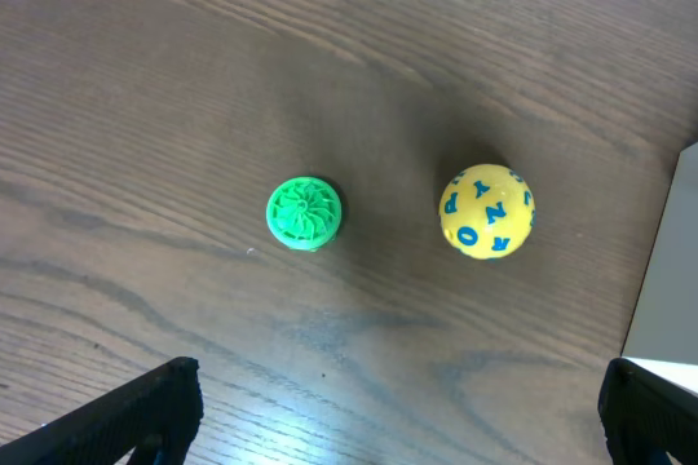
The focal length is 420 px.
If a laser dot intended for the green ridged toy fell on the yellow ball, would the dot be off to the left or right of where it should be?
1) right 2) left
1

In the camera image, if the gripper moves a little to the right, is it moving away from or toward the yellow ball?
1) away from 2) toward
2

